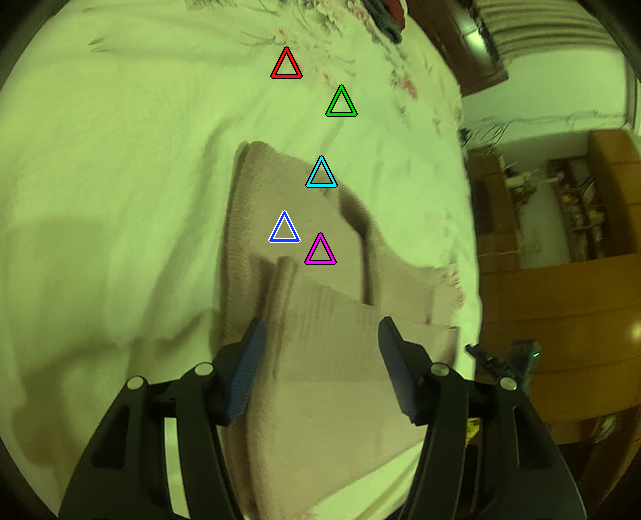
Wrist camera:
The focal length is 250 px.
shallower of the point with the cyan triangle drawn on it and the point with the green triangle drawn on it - the point with the cyan triangle drawn on it
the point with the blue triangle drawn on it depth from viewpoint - 18.7 cm
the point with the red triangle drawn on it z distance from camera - 21.2 cm
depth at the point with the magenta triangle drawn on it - 21.7 cm
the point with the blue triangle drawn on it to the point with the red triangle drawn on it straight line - 20.6 cm
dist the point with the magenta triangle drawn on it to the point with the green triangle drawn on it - 23.1 cm
